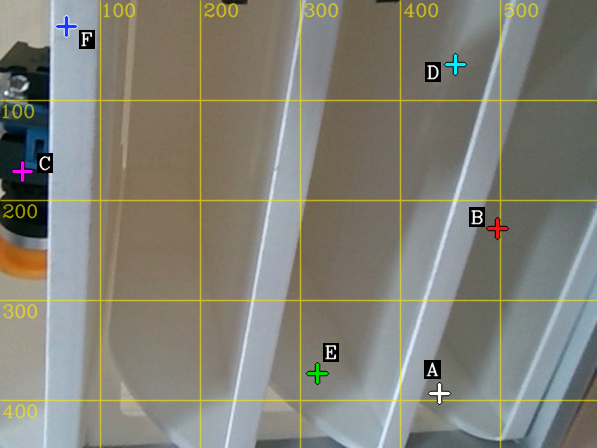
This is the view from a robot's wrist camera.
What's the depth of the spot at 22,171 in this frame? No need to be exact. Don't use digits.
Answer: Eighteen centimetres.
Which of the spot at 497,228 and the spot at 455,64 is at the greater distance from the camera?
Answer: The spot at 497,228.
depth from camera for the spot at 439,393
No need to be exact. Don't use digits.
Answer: Twenty-eight centimetres.
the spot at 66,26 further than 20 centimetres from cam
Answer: No.
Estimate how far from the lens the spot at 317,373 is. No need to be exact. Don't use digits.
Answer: Twenty-seven centimetres.
